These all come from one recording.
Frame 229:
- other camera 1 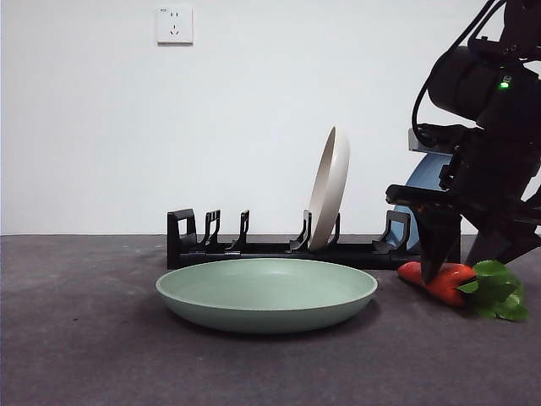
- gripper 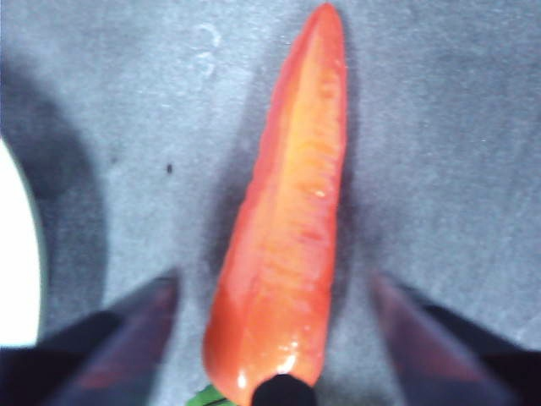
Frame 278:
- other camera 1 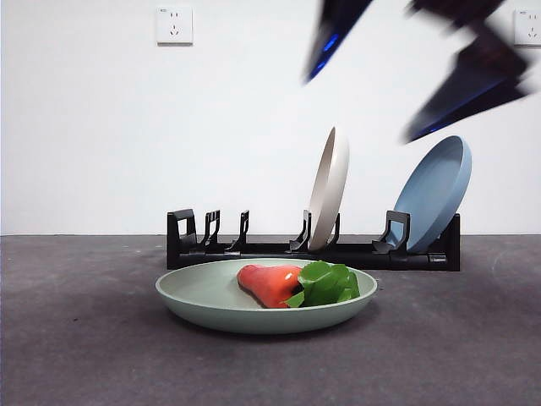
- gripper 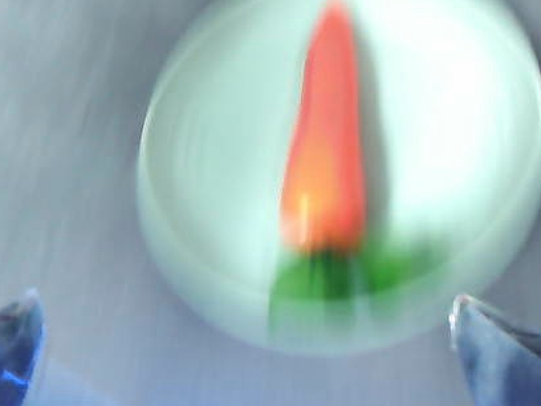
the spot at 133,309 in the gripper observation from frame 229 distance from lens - 115mm
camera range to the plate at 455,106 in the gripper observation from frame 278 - 293mm
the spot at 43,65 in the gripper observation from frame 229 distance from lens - 168mm
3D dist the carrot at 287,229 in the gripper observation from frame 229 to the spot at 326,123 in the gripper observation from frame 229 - 39mm
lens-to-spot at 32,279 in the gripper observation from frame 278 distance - 353mm
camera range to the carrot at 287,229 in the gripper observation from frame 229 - 121mm
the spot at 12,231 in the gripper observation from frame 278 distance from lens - 368mm
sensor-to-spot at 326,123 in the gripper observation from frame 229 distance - 129mm
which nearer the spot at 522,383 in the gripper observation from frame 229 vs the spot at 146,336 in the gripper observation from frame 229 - the spot at 522,383 in the gripper observation from frame 229
